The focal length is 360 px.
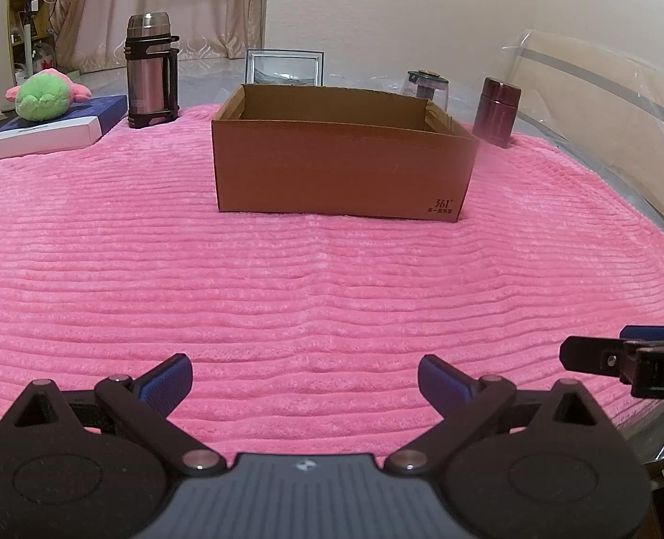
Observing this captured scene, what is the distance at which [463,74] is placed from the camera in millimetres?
1466

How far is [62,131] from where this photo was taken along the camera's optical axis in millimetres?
568

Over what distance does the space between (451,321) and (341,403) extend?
148 mm

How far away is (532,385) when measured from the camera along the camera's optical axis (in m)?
0.28

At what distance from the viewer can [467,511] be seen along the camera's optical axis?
1.76 inches

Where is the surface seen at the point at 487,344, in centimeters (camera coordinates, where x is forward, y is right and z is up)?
(31.9, 15.3, -7.2)

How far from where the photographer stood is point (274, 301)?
33.4 centimetres

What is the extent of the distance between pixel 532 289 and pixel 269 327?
12.50 inches

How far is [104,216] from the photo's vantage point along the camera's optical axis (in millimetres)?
416

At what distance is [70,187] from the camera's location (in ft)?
1.54

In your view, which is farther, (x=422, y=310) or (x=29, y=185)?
(x=29, y=185)

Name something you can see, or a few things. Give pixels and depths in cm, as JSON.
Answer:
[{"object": "dark lid", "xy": [429, 75], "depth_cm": 74.7}, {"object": "pink ribbed blanket", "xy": [268, 292], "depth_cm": 34.3}, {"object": "open brown cardboard box", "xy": [343, 160], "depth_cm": 41.6}, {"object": "black handle", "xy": [173, 81], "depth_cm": 70.4}, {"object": "dark red flask", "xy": [498, 111], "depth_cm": 81.9}]

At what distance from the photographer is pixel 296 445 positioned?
0.22 meters

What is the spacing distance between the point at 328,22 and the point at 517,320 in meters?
1.43

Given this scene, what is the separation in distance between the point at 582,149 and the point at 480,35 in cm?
73.6

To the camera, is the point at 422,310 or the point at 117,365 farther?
the point at 422,310

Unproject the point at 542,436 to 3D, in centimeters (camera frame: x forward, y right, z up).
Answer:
(6.1, 4.7, -3.6)
